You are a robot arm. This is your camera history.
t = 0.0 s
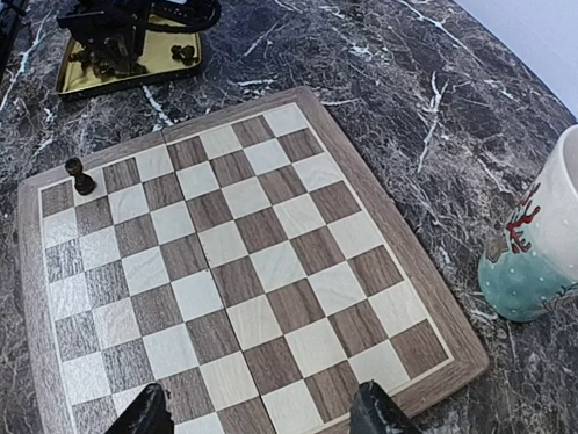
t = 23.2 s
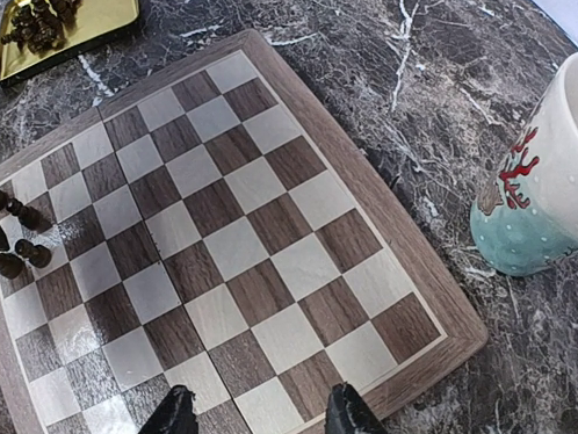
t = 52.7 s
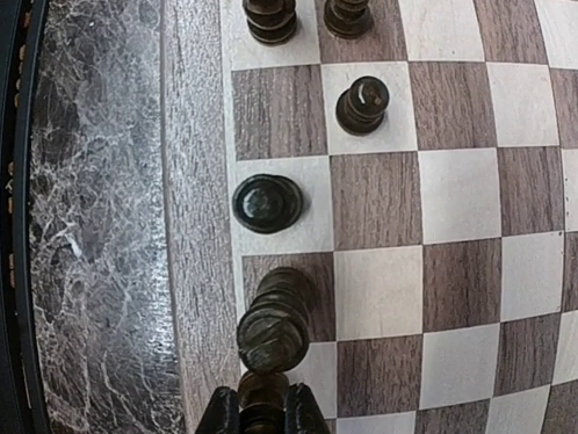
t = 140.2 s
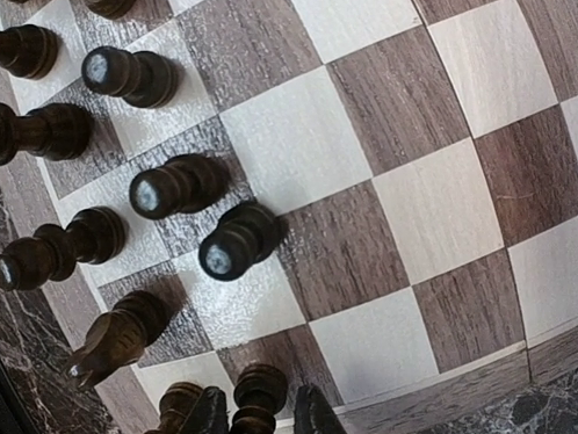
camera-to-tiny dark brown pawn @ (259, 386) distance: 10.4 cm
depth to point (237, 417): 9.2 cm
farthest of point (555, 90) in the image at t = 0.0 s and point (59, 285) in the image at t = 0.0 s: Point (555, 90) in the image at t = 0.0 s
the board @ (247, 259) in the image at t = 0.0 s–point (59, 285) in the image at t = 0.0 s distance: 13.9 cm
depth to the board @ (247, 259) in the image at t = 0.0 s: 27.0 cm
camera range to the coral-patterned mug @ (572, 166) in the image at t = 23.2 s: 14.4 cm
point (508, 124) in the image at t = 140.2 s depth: 9.0 cm
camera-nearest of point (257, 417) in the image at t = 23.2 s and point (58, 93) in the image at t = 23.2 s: Point (257, 417) in the image at t = 23.2 s
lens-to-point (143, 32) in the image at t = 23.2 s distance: 34.7 cm
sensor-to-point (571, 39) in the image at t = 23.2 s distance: 36.3 cm
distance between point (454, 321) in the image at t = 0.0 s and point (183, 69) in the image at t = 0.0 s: 35.6 cm
